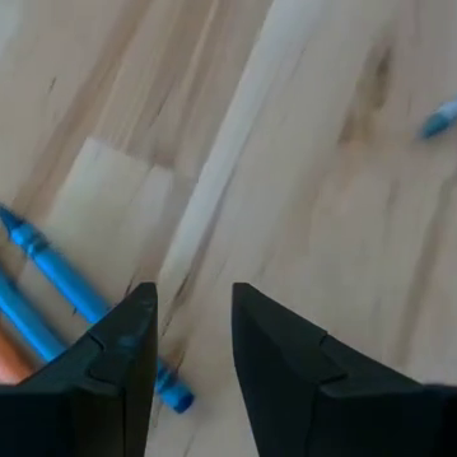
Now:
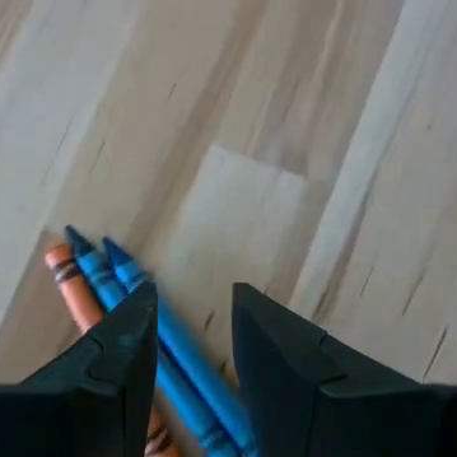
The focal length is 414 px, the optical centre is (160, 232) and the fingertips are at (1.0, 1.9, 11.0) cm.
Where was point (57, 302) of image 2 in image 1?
out of view
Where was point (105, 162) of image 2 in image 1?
out of view
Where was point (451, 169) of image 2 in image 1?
[293, 173]
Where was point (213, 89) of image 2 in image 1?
[92, 87]
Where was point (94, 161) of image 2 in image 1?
out of view
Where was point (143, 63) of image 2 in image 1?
[25, 56]
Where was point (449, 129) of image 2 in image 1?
[293, 139]
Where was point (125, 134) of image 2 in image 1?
[3, 122]
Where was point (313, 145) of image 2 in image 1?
[181, 146]
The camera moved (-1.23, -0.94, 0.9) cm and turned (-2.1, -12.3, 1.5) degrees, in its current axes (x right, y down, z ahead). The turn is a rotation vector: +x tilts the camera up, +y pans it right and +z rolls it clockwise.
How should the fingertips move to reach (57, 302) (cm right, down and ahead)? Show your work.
Match in image 1: out of view, so can't triangulate
Depth ≈ 14.3 cm
Right of the camera = (x - centre x) * depth / focal length = (57 - 160) * 14.3 / 414 = -3.6 cm
Down from the camera = (y - centre y) * depth / focal length = (302 - 232) * 14.3 / 414 = 2.4 cm
From the fingertips = (right, down, depth) - fingertips = (-3.6, 2.4, 14.3) - (1.0, 1.9, 11.0) = (-4.6, 0.5, 3.3) cm
Would closing now pinch that exact spot? no
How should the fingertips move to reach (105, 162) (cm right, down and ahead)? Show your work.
Match in image 1: out of view, so can't triangulate
Depth ≈ 14.8 cm
Right of the camera = (x - centre x) * depth / focal length = (105 - 160) * 14.8 / 414 = -2.0 cm
Down from the camera = (y - centre y) * depth / focal length = (162 - 232) * 14.8 / 414 = -2.5 cm
From the fingertips = (right, down, depth) - fingertips = (-2.0, -2.5, 14.8) - (1.0, 1.9, 11.0) = (-3.0, -4.4, 3.8) cm
Would closing now pinch that exact spot? no
